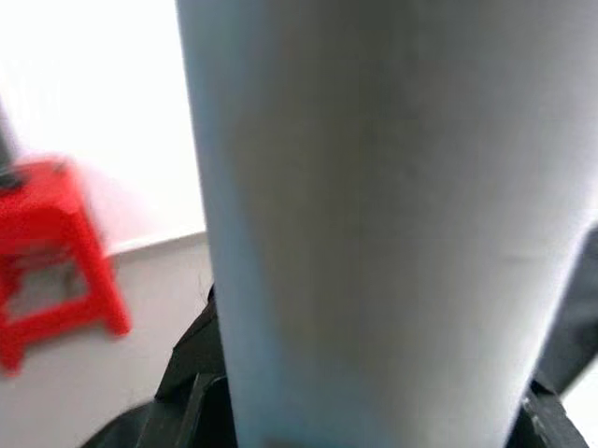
The depth gap between the spot at pixel 506,62 and the farther spot at pixel 89,254 is 90.4 cm.
The spot at pixel 464,400 appears at a camera distance of 5.6 cm.
Looking through the camera, the spot at pixel 351,224 is about 4.5 cm away.
The distance from the camera to the spot at pixel 217,34 is 4.2 cm.
